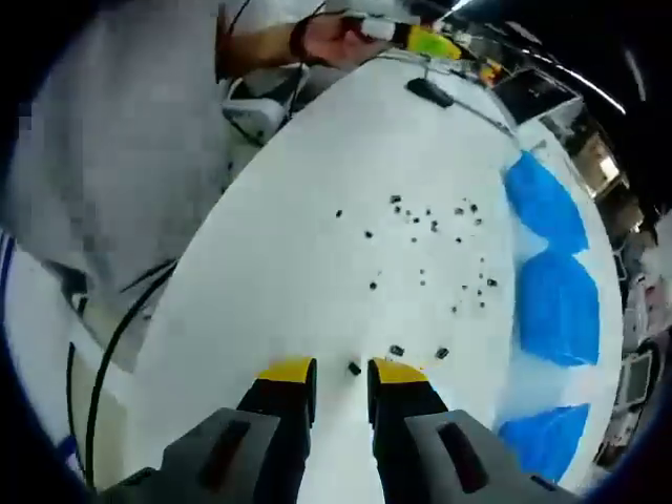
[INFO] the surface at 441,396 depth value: 13.0 centimeters.
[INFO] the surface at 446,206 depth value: 20.7 centimeters.
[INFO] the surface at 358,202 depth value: 18.8 centimeters.
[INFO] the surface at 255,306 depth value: 13.9 centimeters.
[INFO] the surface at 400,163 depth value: 22.2 centimeters.
